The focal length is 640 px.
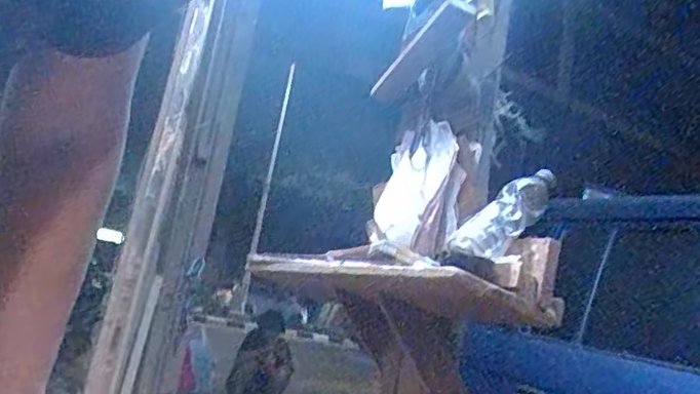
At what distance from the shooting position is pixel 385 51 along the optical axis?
4.379 ft

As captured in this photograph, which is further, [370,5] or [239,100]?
[239,100]

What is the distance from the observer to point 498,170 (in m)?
1.141

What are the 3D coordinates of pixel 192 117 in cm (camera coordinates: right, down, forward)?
(-45.1, -22.8, 182.3)

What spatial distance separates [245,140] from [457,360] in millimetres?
969

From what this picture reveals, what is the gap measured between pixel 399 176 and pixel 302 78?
23.11 inches

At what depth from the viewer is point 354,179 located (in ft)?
4.460

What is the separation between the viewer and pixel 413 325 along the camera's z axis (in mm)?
1093

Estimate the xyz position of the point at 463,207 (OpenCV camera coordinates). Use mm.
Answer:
(180, 17, 1011)

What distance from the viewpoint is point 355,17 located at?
4.881 feet

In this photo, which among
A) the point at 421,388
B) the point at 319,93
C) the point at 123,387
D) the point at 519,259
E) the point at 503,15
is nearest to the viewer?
the point at 519,259

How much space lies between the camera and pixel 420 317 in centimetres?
110.4

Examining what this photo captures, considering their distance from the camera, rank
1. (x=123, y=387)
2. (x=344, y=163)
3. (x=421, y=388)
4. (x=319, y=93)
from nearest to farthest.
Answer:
(x=421, y=388), (x=344, y=163), (x=319, y=93), (x=123, y=387)

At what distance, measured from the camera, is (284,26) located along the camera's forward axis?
167.7 cm

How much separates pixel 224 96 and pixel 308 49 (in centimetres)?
33.0

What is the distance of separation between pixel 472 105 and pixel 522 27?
24.2 cm

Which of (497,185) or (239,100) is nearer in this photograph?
(497,185)

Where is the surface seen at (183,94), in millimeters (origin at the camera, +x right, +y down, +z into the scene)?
(-469, -287, 1793)

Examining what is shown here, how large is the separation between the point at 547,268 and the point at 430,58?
50.3cm

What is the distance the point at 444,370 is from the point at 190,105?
1.136 metres

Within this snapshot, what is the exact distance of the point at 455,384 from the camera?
103.1 cm

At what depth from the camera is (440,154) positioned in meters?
1.062

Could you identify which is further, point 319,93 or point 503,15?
point 319,93
